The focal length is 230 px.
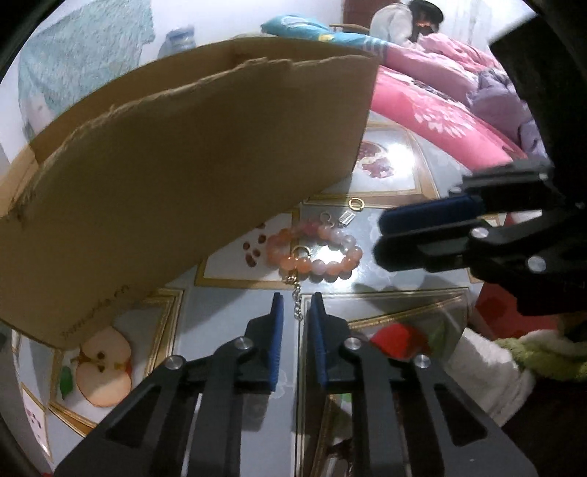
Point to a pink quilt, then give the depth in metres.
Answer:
(440, 109), 0.265 metres

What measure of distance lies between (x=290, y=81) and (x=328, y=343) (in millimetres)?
118

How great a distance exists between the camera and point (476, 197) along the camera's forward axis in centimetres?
8.6

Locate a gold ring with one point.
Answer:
(356, 204)

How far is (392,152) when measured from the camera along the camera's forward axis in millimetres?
212

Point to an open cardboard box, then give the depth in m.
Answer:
(183,165), 0.086 m

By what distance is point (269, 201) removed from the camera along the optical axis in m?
0.15

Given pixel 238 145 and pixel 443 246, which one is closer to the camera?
pixel 443 246

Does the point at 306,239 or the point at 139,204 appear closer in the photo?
the point at 139,204

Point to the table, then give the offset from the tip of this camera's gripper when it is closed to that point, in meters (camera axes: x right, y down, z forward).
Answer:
[239, 304], offset (-0.033, -0.001, -0.002)

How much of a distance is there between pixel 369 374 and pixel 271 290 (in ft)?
0.27

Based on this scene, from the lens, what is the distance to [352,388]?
0.209 feet

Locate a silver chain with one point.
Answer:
(297, 306)

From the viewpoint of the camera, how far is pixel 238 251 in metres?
0.15

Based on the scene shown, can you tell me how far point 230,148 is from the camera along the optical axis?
0.10m

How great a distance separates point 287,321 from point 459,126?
13.92 inches

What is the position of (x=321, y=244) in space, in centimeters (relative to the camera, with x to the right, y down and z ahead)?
(1.9, -0.2, 15.3)

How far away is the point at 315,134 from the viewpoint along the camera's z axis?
12.8 cm

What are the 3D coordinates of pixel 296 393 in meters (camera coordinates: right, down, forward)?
(0.001, 0.077, 0.101)

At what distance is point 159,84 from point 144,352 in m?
0.28

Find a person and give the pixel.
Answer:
(399, 26)

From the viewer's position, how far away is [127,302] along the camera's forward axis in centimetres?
11.4
